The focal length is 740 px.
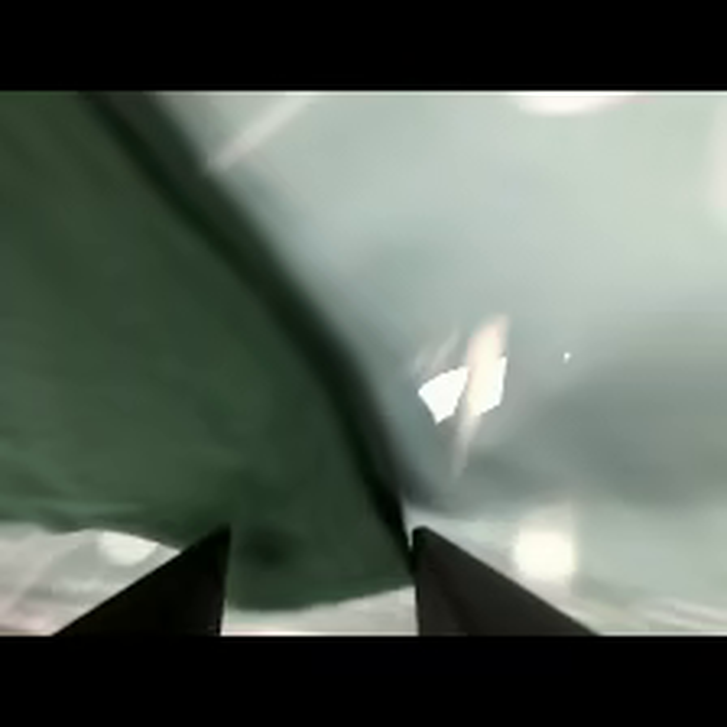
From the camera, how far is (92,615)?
0.443 ft

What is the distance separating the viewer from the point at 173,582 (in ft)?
0.50

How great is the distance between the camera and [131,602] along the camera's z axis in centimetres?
14.2

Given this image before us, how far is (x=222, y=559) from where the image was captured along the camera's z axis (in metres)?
0.18

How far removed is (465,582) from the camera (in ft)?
0.51

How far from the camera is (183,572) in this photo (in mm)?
158

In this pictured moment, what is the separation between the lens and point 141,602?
14.2 centimetres
